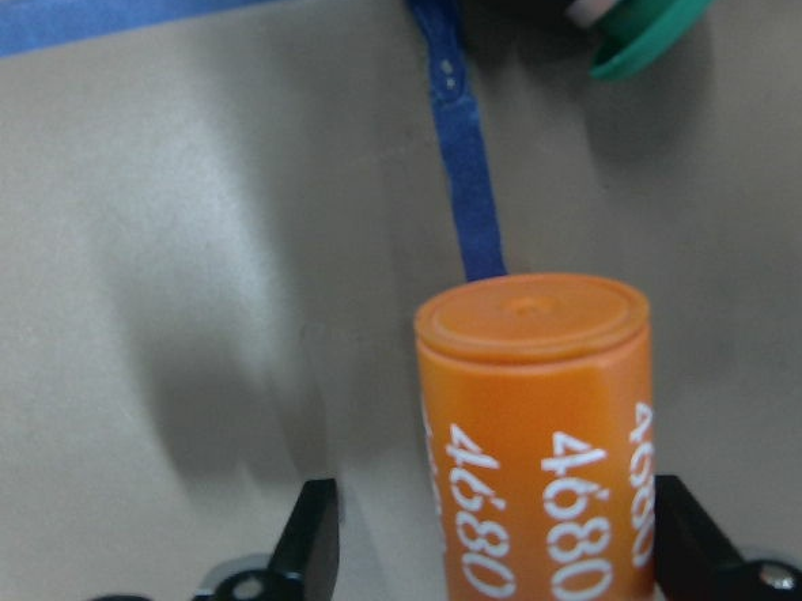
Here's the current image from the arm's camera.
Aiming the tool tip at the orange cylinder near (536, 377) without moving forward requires 5 mm to the right and 46 mm up.
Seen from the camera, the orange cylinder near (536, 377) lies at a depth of 107 mm.
